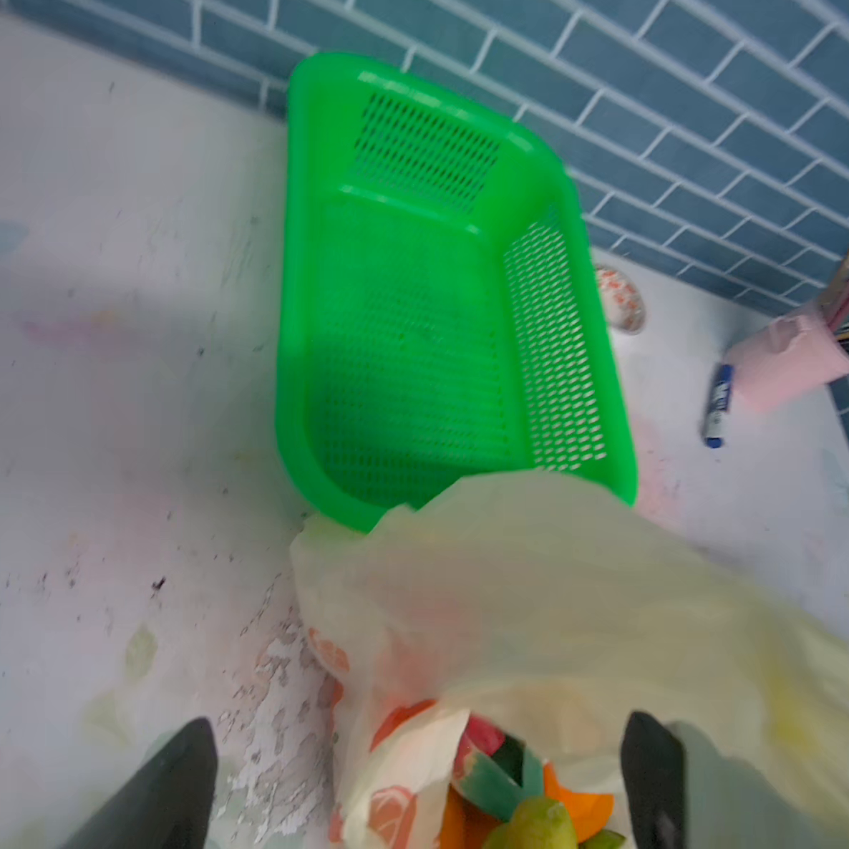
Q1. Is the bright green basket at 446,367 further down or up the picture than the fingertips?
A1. up

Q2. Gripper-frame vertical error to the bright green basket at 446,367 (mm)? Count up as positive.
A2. -44

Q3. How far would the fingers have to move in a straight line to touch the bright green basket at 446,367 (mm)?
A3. 379

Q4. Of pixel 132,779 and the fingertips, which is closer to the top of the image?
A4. the fingertips

